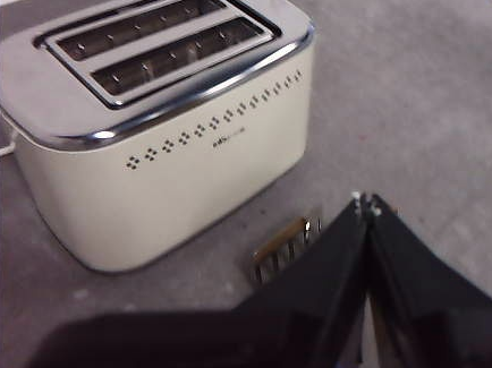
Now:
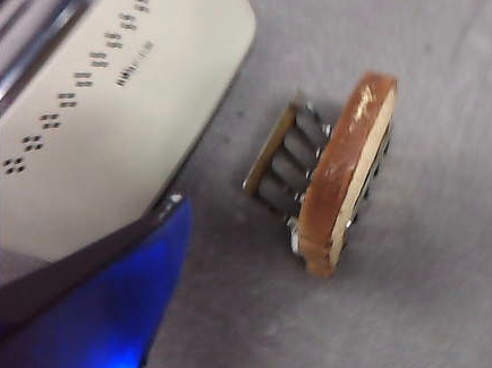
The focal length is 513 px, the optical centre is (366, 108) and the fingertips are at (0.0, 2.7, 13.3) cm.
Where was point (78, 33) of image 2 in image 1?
[213, 101]
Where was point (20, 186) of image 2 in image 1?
[127, 179]
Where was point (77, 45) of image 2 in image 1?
[209, 108]
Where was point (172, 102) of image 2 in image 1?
[231, 176]
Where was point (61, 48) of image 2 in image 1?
[201, 105]
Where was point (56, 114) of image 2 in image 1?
[172, 144]
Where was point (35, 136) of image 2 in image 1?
[155, 151]
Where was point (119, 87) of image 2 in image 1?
[212, 147]
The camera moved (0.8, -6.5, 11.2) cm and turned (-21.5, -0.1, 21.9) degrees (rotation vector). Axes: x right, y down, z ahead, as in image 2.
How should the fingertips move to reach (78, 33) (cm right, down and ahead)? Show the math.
In image 1: (213, 101)
Lens distortion: small
Without the rotation = (213, 101) rotated by (21.5, 0.1, -21.9) degrees = (176, -33)
Disparity in x = 176 - 78 = 98 px
Pixels from centre = 176 - 366 = -190 px
Depth = (focal length * move right - pixels from centre * move ahead) / disparity = (513 * 0.8 - (-190) * 11.2) / 98 = (410.4 - (-2128)) / 98 = 2538.4 / 98 = 25.9 cm
Right of the camera = (x - centre x) * depth / focal length = (78 - 366) * 25.9 / 513 = -14.5 cm
Down from the camera = (y - centre y) * depth / focal length = (33 - 108) * 25.9 / 513 = -3.8 cm
Offset = (right, down, depth) - fingertips = (-14.5, -3.8, 25.9) - (0.0, 2.7, 13.3) = (-14.5, -6.5, 12.6) cm
If I closed now, would that point be between the fingertips? no
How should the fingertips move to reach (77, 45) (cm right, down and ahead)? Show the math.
In image 1: (209, 108)
Lens distortion: small
Without the rotation = (209, 108) rotated by (21.5, 0.1, -21.9) degrees = (176, -25)
Disparity in x = 176 - 77 = 99 px
Pixels from centre = 176 - 366 = -190 px
Depth = (focal length * move right - pixels from centre * move ahead) / disparity = (513 * 0.8 - (-190) * 11.2) / 99 = (410.4 - (-2128)) / 99 = 2538.4 / 99 = 25.6 cm
Right of the camera = (x - centre x) * depth / focal length = (77 - 366) * 25.6 / 513 = -14.4 cm
Down from the camera = (y - centre y) * depth / focal length = (45 - 108) * 25.6 / 513 = -3.1 cm
Offset = (right, down, depth) - fingertips = (-14.4, -3.1, 25.6) - (0.0, 2.7, 13.3) = (-14.4, -5.8, 12.3) cm
If I closed now, would that point be between the fingertips? no
